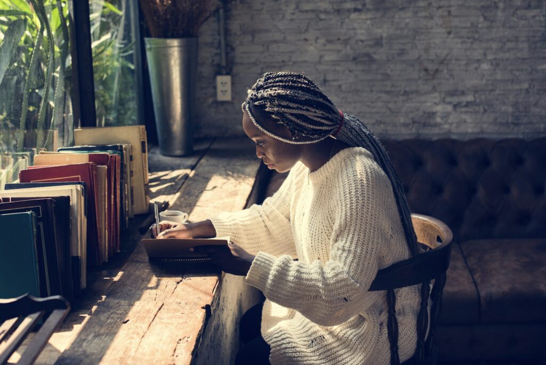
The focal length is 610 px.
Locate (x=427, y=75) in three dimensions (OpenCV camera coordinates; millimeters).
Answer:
(913, -630, 3576)

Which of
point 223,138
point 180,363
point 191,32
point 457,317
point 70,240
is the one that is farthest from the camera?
point 223,138

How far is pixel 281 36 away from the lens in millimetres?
3562

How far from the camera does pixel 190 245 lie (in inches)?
63.3

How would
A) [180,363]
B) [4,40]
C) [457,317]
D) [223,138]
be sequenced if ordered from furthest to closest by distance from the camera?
[223,138], [457,317], [4,40], [180,363]

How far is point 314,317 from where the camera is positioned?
58.4 inches

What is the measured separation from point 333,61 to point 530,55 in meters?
1.13

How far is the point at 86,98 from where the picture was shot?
255 cm

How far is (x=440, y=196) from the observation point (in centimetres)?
303

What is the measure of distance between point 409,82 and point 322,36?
586 millimetres

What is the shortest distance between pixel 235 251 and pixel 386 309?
430 mm

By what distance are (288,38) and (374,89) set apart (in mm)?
589

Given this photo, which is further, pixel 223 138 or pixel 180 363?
pixel 223 138

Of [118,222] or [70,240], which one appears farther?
[118,222]

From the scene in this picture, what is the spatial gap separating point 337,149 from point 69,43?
1.32 meters

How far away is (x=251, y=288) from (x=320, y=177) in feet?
4.68

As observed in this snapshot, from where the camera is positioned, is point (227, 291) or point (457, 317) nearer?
point (227, 291)

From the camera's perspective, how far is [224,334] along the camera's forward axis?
206 cm

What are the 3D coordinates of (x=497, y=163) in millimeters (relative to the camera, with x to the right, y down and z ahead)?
(1121, -94, 3027)

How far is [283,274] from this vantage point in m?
1.49

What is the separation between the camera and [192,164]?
309 cm

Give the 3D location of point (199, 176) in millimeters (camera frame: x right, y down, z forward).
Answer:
(-343, -26, 2820)

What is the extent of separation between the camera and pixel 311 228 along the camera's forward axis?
1684 mm
